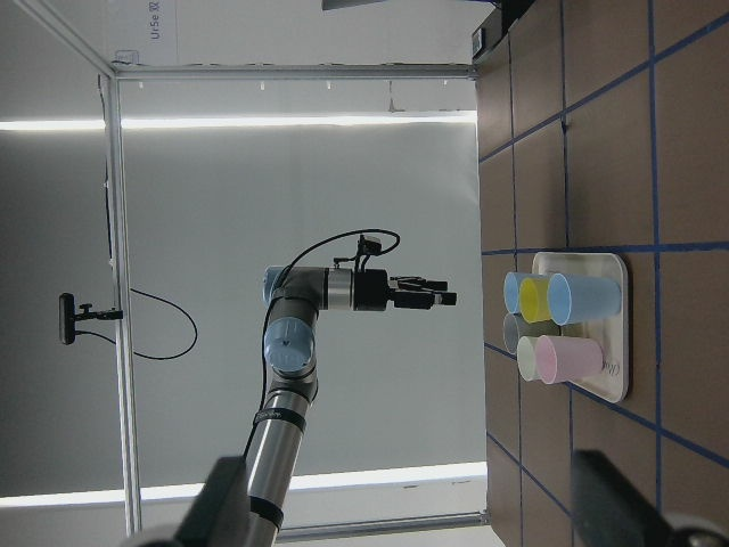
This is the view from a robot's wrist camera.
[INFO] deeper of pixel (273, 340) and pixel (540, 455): Pixel (540, 455).
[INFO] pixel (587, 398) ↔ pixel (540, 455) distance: 0.26 m.
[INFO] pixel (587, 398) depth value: 0.88 m.
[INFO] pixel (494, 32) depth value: 1.23 m.
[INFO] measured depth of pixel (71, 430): 2.47 m.
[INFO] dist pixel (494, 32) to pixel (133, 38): 1.94 m.
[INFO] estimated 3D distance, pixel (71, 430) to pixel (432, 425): 1.72 m.
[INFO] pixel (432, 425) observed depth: 2.62 m.
